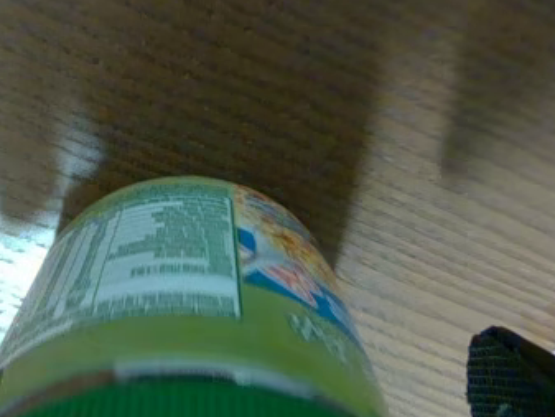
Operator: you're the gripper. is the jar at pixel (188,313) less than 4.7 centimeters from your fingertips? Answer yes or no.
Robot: Yes
